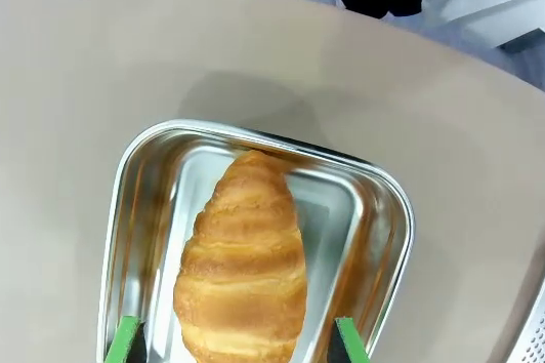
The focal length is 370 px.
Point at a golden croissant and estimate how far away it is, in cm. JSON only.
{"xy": [241, 275], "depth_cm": 16.6}
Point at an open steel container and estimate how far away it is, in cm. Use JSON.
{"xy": [121, 275], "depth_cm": 17.4}
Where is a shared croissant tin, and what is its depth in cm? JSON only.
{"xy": [378, 234], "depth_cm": 17.1}
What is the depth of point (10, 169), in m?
0.21
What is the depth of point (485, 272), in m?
0.20
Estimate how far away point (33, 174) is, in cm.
21.2
